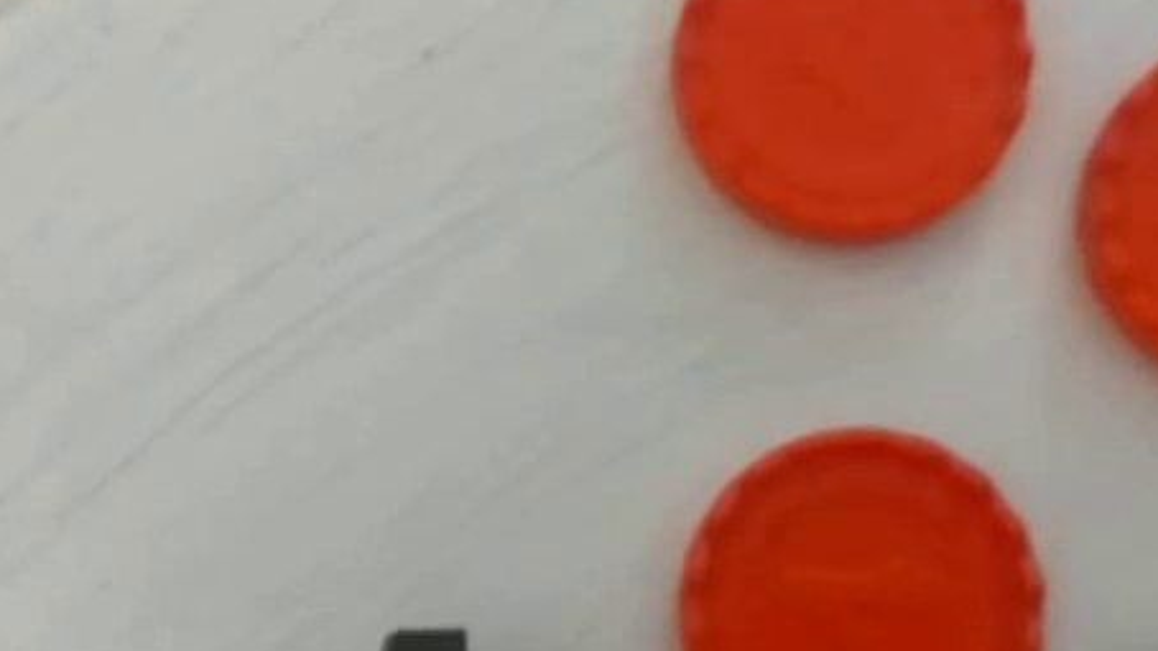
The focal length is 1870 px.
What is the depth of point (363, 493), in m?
0.168
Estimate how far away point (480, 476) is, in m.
0.168
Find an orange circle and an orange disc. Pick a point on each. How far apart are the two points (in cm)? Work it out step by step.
Orange circle: pixel (848, 44), depth ≈ 16.5 cm
Orange disc: pixel (858, 562), depth ≈ 16.4 cm
Offset in the image plane ≈ 4.6 cm
Depth offset = 16.5 - 16.4 = 0.1 cm
Distance = sqrt(offset in the image plane^2 + depth offset^2) = sqrt(4.6^2 + 0.1^2) = 4.6 cm
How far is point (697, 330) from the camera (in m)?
0.168
